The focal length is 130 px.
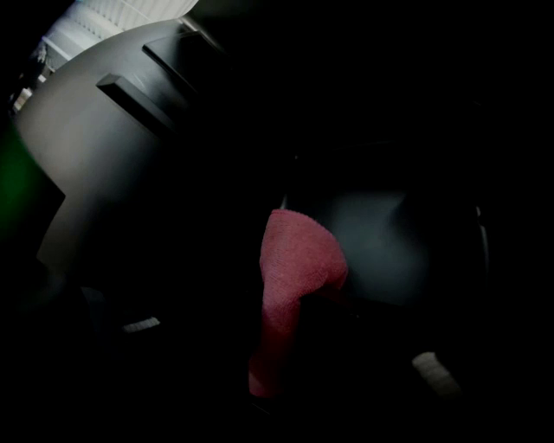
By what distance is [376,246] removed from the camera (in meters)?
0.13

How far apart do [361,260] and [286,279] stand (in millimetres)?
105

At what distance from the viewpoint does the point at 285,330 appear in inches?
3.05

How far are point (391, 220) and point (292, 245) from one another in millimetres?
132

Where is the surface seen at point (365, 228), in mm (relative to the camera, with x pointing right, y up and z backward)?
(105, -10, -140)

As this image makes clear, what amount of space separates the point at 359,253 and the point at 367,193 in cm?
8.2

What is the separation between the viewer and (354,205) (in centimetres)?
15.7

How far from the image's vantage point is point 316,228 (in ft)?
0.31

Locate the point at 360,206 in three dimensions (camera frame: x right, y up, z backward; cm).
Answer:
(10.7, 1.8, -15.3)

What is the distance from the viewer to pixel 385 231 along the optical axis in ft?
0.41

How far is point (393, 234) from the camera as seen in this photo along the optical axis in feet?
0.40

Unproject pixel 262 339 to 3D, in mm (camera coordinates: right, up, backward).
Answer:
(-11, -85, -74)

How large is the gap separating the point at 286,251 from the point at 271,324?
47 mm

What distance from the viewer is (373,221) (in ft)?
0.45

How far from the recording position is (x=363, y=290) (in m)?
0.12

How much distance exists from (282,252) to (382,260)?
11.7 centimetres

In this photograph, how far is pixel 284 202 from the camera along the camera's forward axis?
0.21 m
